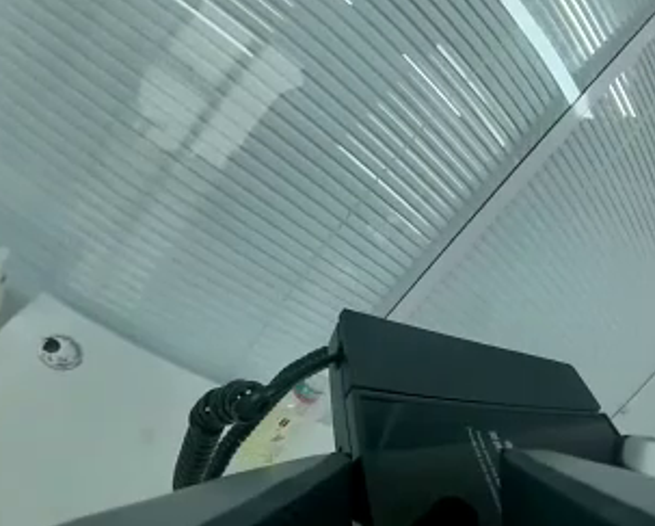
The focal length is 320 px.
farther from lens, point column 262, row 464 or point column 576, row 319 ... Point column 576, row 319.
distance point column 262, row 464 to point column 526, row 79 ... 769 mm.
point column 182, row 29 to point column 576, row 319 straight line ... 977 mm.
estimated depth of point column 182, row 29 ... 410 mm.
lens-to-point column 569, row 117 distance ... 467 mm.
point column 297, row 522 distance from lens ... 60 mm.
